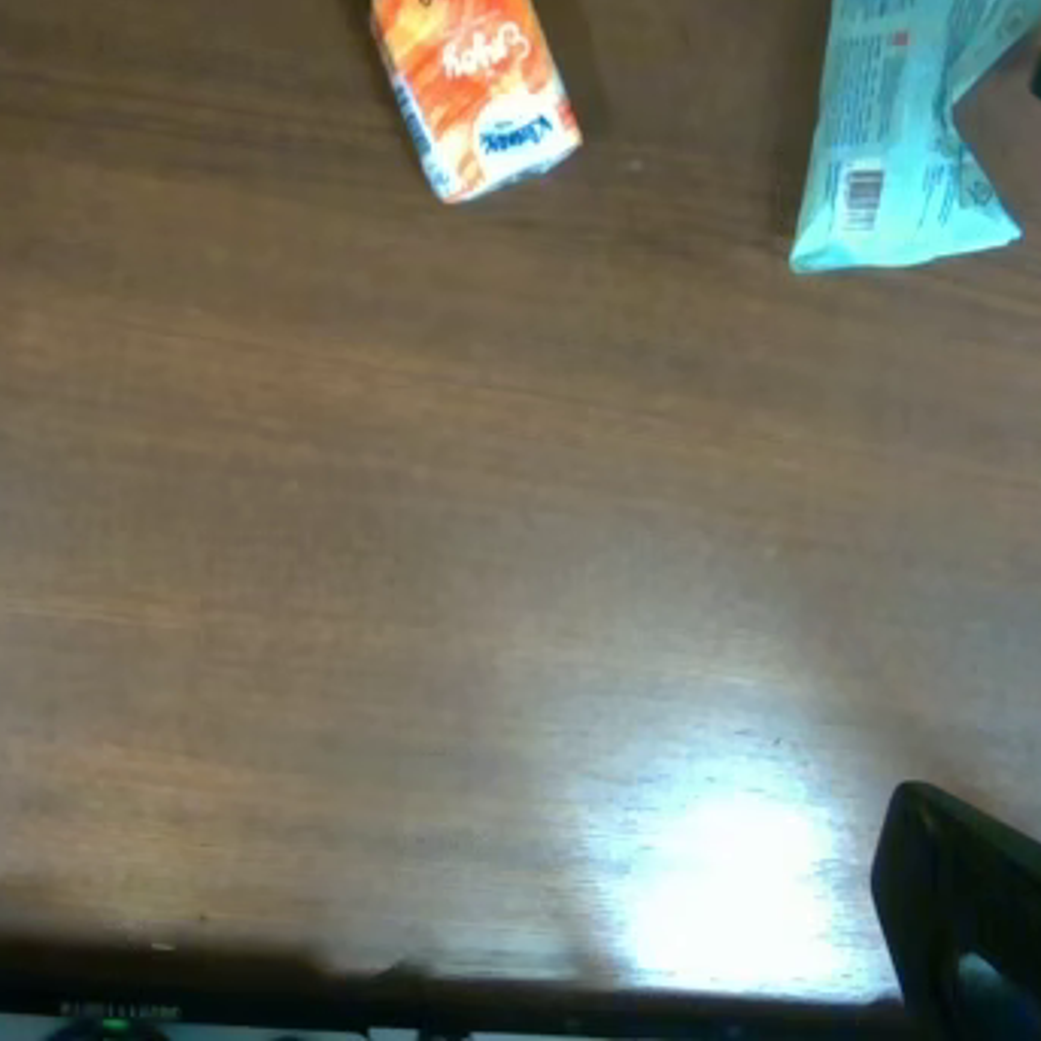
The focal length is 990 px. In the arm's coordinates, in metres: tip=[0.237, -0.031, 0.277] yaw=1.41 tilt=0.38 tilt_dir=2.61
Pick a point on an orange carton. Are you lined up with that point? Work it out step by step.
Orange carton: at (465, 50)
Spot straight below the gripper: (284, 507)
Offset right in the image ≈ 0.062 m
Offset up in the image ≈ 0.164 m
Image right, in the arm's axes = (cos(yaw), sin(yaw)) = (cos(1.41), sin(1.41)) = (0.160, 0.987)
Image up, in the arm's axes = (-sin(yaw), cos(yaw)) = (-0.987, 0.160)
Move = offset right × image right + offset up × image up = 0.062 × (0.160, 0.987) + 0.164 × (-0.987, 0.160) = (-0.152, 0.087) m
Goal = tip + move = (0.237, -0.031) + (-0.152, 0.087) = (0.085, 0.056) m
Length of the move = √((-0.152)² + 0.087²) = 0.175 m
Lined up (within 0.02 m)? 0.175 ≥ 0.02, so no
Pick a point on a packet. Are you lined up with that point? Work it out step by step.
Packet: at (936, 7)
Spot straight below the gripper: (284, 507)
Offset right in the image ≈ 0.238 m
Offset up in the image ≈ 0.190 m
Image right, in the arm's axes = (cos(yaw), sin(yaw)) = (cos(1.41), sin(1.41)) = (0.160, 0.987)
Image up, in the arm's axes = (-sin(yaw), cos(yaw)) = (-0.987, 0.160)
Move = offset right × image right + offset up × image up = 0.238 × (0.160, 0.987) + 0.190 × (-0.987, 0.160) = (-0.149, 0.265) m
Goal = tip + move = (0.237, -0.031) + (-0.149, 0.265) = (0.088, 0.234) m
Length of the move = √((-0.149)² + 0.265²) = 0.304 m
Lined up (within 0.02 m)? 0.304 ≥ 0.02, so no
